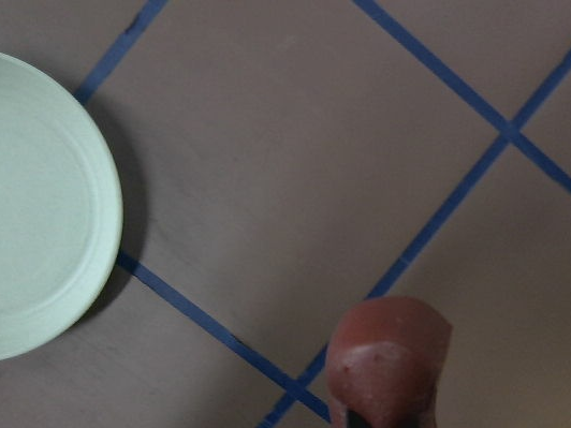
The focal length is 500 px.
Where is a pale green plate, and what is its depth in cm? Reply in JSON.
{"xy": [57, 190], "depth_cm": 33.5}
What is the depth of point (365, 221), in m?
0.35
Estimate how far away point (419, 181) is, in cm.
35.5
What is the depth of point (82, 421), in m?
0.35
